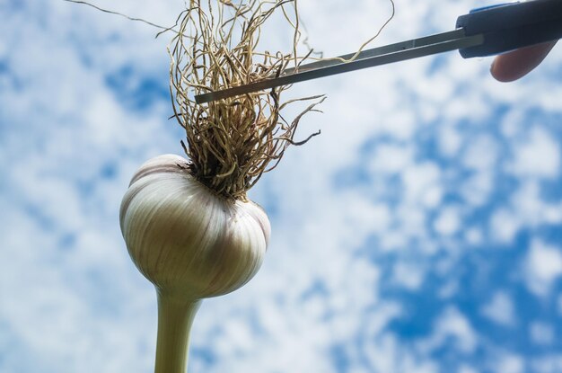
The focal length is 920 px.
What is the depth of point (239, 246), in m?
0.345
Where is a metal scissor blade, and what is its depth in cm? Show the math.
Pixel: (356, 64)
Edge pixels: (195, 99), (480, 34)
Apparent size = √((480 - 195)² + (99 - 34)²) = 292 px
Physical size ≈ 10.0 cm
Depth = focal length × physical size / apparent size = 920 × 10.0 / 292 = 31.5 cm
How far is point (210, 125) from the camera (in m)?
0.357
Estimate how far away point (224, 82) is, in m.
0.363
